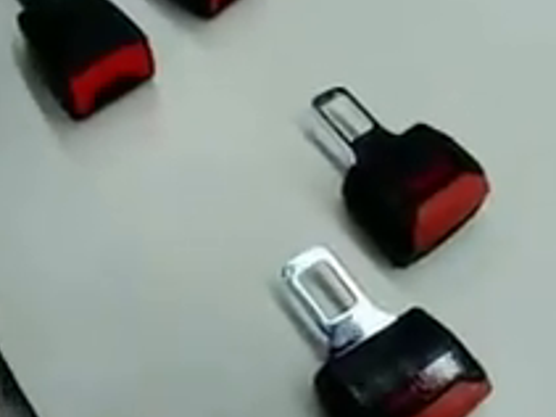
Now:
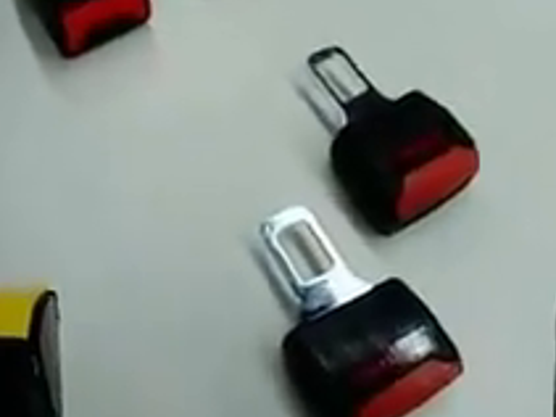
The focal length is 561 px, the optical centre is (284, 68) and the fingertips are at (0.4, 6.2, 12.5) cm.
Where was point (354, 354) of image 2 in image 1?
[386, 384]
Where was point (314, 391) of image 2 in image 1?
out of view
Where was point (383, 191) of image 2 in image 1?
[397, 224]
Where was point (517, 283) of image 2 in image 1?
[544, 298]
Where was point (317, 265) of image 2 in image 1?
[340, 302]
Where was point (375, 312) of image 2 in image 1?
[401, 342]
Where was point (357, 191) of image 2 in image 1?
[371, 226]
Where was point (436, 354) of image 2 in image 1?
[463, 377]
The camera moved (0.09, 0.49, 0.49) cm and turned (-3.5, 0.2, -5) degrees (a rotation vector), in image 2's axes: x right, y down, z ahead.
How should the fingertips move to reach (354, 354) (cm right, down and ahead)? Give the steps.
Same point in image 1: (386, 384)
Lens distortion: too large to triangulate
Depth: about 16.7 cm
Right of the camera: about 2.3 cm
Down from the camera: about 9.4 cm
Offset = (right, down, depth) - fingertips = (2.3, 9.4, 16.7) - (0.4, 6.2, 12.5) = (1.9, 3.2, 4.2) cm
If I closed now, would that point be between the fingertips? no
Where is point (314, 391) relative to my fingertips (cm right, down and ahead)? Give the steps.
Same point in image 1: out of view, so can't triangulate
Depth: about 16.6 cm
Right of the camera: about 1.0 cm
Down from the camera: about 10.9 cm
Offset = (right, down, depth) - fingertips = (1.0, 10.9, 16.6) - (0.4, 6.2, 12.5) = (0.6, 4.7, 4.1) cm
If I closed now, would that point be between the fingertips? no
